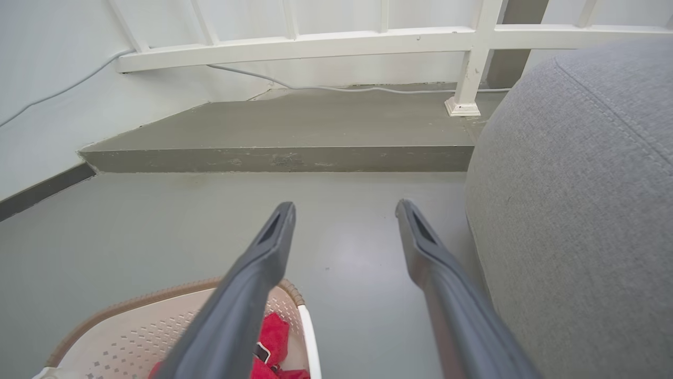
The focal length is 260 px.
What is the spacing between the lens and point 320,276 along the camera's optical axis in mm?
447

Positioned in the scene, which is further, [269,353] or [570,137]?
[269,353]

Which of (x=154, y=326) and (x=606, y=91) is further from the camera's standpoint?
(x=154, y=326)

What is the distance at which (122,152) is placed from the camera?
0.67 metres

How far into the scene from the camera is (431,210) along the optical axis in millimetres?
523

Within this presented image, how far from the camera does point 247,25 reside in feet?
2.53

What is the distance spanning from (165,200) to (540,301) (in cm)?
72.2

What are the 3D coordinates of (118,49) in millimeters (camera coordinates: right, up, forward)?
(-545, 347, 617)

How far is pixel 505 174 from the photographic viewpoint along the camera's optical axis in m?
0.26

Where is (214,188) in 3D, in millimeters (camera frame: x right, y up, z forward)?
(-301, -1, 634)

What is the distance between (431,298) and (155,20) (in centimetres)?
87.1

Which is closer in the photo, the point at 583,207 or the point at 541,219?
the point at 583,207

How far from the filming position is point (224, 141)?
0.64m

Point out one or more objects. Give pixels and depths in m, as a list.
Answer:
- basket (158,305): 0.290 m
- raised concrete step (284,158): 0.622 m
- white railing (315,42): 0.551 m

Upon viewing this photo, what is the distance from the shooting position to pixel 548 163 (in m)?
0.21

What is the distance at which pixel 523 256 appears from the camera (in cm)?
22.4

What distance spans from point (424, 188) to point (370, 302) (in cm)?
27.8

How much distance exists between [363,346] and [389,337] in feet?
0.13
